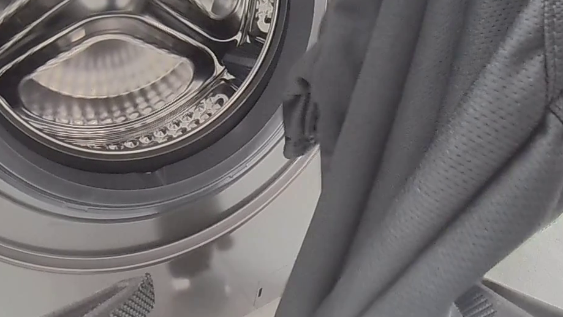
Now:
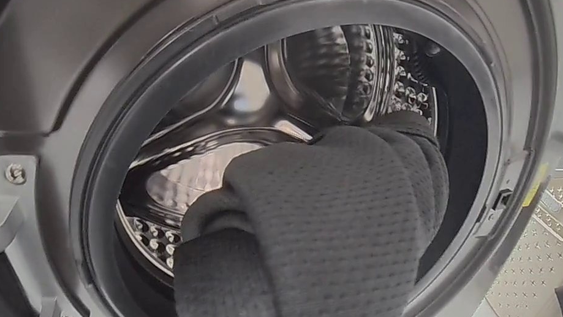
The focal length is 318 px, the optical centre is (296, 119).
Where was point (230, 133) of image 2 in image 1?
[96, 20]
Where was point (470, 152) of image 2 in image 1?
out of view
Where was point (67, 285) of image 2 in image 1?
out of view
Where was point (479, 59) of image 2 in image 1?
out of view
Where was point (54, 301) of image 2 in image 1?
out of view
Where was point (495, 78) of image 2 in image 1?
out of view
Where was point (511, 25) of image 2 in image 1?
out of view
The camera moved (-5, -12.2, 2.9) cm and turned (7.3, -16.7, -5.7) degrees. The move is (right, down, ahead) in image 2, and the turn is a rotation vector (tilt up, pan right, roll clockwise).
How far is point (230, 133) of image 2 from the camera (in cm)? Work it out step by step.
In image 1: (96, 20)
Lens distortion: too large to triangulate
Estimated depth ~ 46.4 cm
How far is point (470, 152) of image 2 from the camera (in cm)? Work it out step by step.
In image 1: out of view, so can't triangulate
Estimated depth ~ 25.6 cm
